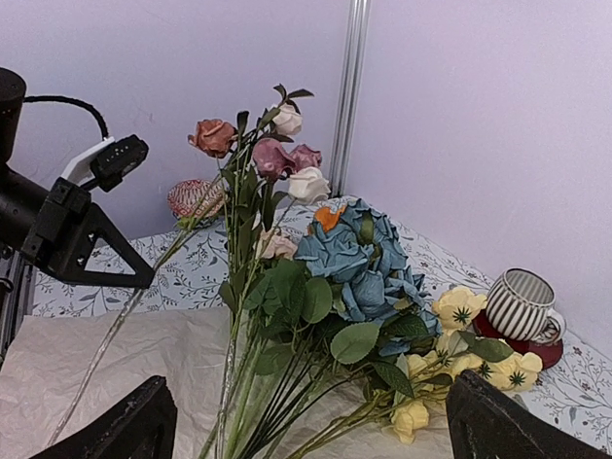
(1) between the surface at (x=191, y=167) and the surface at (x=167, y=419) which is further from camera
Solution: The farther one is the surface at (x=191, y=167).
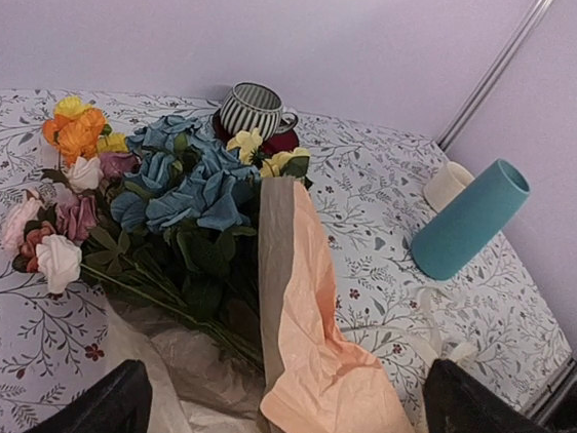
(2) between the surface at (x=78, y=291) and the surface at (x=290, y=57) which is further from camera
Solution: The farther one is the surface at (x=290, y=57).
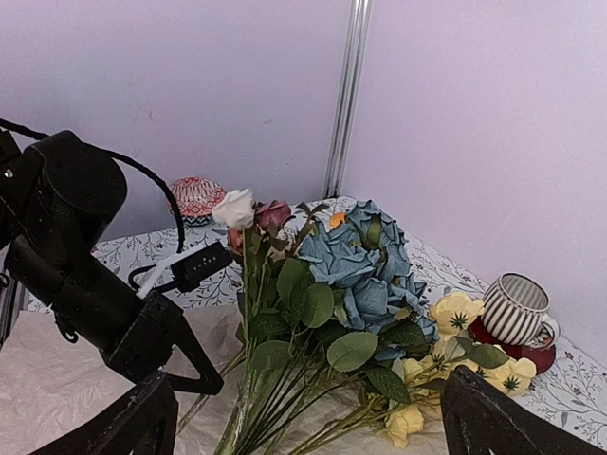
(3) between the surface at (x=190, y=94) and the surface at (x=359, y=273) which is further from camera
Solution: The farther one is the surface at (x=190, y=94).
